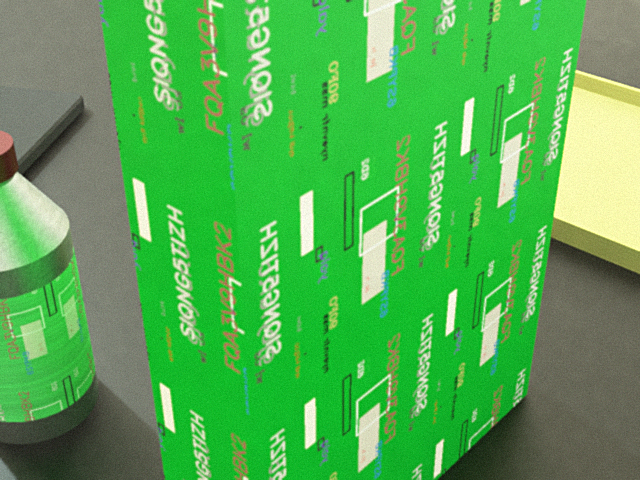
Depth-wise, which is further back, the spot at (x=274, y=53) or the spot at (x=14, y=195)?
spot at (x=14, y=195)

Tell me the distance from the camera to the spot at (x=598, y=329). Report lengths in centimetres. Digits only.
55.5

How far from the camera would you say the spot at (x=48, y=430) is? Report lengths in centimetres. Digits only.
48.3

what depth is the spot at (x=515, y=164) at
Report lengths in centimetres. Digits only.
39.9

